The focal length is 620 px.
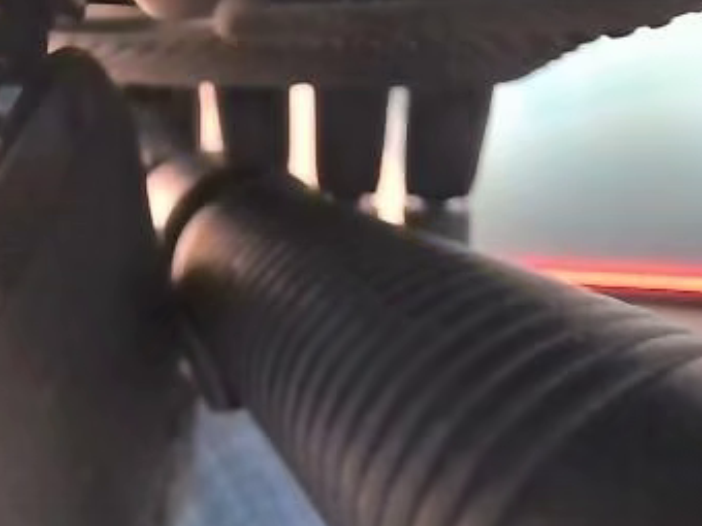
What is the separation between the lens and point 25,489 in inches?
2.56

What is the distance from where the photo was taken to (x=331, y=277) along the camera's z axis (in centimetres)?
6.8

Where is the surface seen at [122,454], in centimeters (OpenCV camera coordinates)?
(-2.7, 2.3, 7.1)

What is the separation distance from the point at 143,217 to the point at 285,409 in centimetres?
2.8

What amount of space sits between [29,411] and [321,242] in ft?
0.121

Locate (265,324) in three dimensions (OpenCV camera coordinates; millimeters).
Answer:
(-10, 7, 69)

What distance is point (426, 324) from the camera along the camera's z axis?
58 millimetres

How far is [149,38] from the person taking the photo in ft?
0.246

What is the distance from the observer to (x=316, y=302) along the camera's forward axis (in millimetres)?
66

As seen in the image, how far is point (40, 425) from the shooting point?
0.062m

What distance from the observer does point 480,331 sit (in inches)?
2.21

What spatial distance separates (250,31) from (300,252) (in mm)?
25

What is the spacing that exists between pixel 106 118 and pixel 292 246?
25mm

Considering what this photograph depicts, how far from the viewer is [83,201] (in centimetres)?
6.0

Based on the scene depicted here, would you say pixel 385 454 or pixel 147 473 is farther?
pixel 147 473

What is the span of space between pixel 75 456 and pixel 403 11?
0.058 metres

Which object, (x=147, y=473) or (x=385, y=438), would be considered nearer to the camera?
(x=385, y=438)

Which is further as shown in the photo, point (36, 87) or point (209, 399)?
point (209, 399)

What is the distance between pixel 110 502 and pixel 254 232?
0.038m

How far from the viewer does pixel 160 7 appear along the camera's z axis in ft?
0.201

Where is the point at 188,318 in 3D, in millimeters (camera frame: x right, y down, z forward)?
(-22, 8, 82)
